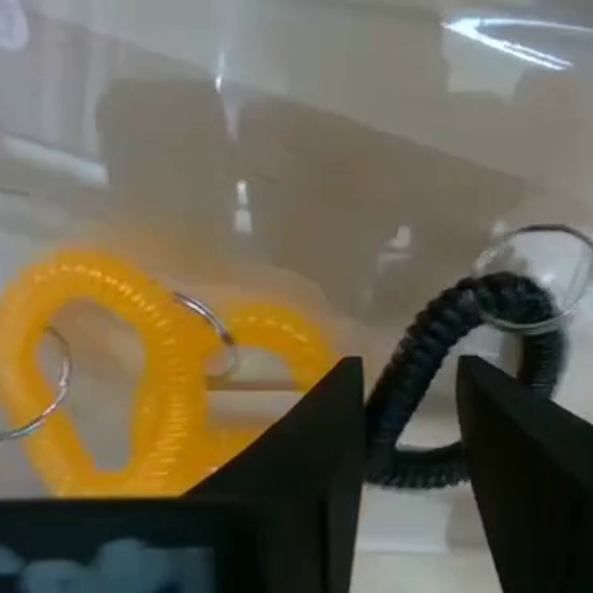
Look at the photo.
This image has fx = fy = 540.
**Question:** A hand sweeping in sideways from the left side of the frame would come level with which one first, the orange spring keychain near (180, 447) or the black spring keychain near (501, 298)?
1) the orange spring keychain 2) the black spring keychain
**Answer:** 1

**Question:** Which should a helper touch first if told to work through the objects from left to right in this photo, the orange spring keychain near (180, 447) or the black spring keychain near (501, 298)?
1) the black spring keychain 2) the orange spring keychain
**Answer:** 2

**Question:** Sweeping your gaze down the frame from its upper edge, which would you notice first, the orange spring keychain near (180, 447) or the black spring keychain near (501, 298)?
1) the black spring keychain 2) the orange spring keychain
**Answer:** 1

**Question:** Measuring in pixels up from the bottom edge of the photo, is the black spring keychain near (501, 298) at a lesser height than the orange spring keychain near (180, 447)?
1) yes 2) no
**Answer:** 2

